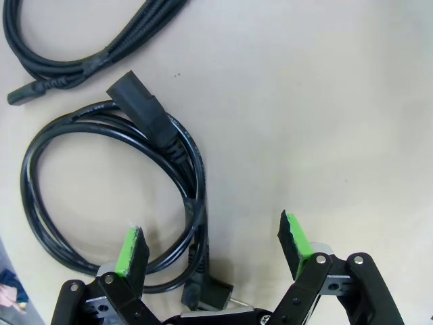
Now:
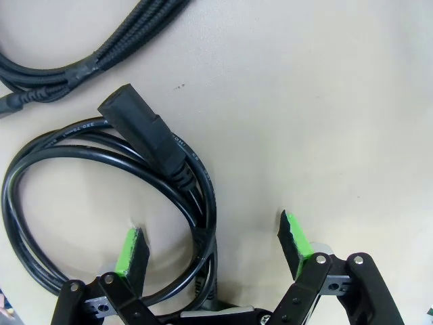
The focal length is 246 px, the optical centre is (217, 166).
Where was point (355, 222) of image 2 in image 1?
[345, 206]
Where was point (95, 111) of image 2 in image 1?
[105, 94]
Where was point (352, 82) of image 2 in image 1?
[334, 70]
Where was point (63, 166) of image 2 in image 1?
[77, 144]
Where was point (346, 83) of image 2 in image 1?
[327, 71]
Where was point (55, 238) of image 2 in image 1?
[66, 211]
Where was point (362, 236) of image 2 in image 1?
[353, 222]
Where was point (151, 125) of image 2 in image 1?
[147, 103]
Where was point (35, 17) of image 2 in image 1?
[56, 18]
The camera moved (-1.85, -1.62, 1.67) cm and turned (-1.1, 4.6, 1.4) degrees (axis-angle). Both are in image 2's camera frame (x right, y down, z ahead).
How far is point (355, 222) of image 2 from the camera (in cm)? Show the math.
Match in image 1: (345, 206)
Lens distortion: too large to triangulate
Estimated depth ≈ 16.0 cm
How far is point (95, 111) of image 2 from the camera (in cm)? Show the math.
Match in image 1: (105, 94)
Lens distortion: too large to triangulate
Estimated depth ≈ 12.4 cm
